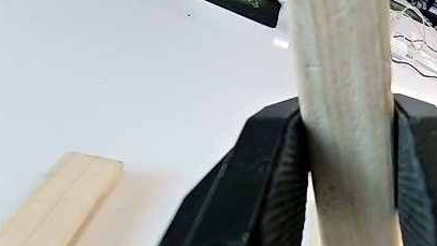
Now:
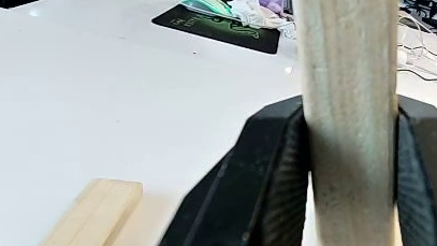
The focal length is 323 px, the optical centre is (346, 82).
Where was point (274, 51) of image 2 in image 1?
[273, 24]
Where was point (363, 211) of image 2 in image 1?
moved
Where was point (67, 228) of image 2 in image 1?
[33, 209]
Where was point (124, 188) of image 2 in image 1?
[103, 166]
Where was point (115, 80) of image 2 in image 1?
[100, 34]
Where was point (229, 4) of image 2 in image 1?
out of view
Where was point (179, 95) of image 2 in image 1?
[171, 60]
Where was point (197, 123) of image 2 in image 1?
[188, 94]
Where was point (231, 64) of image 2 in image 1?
[228, 33]
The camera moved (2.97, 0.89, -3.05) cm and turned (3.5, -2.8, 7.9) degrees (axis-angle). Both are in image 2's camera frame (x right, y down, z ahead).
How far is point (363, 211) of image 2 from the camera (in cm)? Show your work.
In image 1: it moved, so can't triangulate
Depth by eye ~ 8.6 cm
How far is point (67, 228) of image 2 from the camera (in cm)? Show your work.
In image 1: (33, 209)
Lens distortion: small
Without the rotation = (33, 209) rotated by (-3.5, 2.8, -7.9) degrees = (75, 267)
Disparity in y = 267 - 228 = 39 px
Pixels from centre = 267 - 82 = 185 px
Depth = (focal length * move down - pixels from centre * move ahead) / disparity = (323 * 0.89 - 185 * (-3.05)) / 39 = (287.47 - (-564.25)) / 39 = 851.72 / 39 = 21.8 cm
